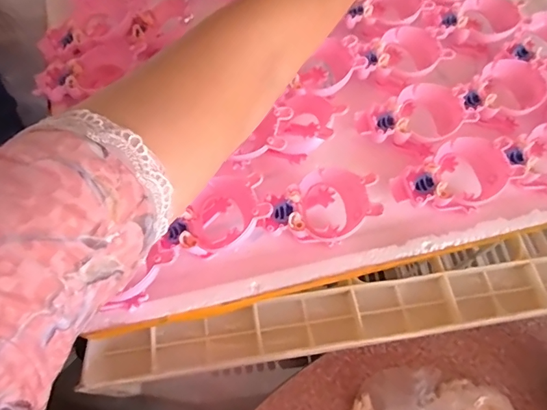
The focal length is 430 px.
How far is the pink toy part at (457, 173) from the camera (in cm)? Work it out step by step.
Opposite edges: (396, 201), (491, 141)
Physical size ≈ 9.6 cm
Size in the image = √((491 - 396)² + (201 - 141)²) = 112 px
Depth = focal length · physical size / size in the image = 430 · 9.6 / 112 = 36.9 cm
